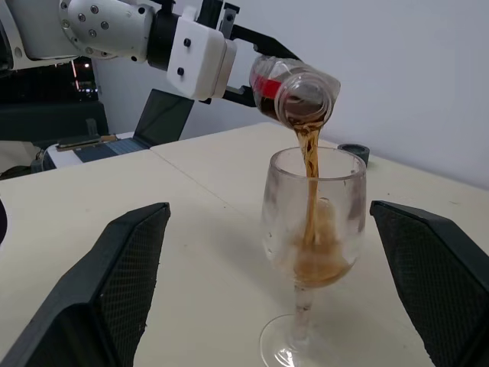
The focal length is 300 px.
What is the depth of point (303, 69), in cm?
19.7
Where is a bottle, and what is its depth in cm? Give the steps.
Position in the image: (296, 95)
Edge pixels: (277, 119), (304, 64)
Apparent size = √((304 - 277)² + (119 - 64)²) = 61 px
Physical size ≈ 4.1 cm
Distance = focal length · physical size / apparent size = 300 · 4.1 / 61 = 20.2 cm
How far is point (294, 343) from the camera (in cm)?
25.9
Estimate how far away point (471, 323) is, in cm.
6.0
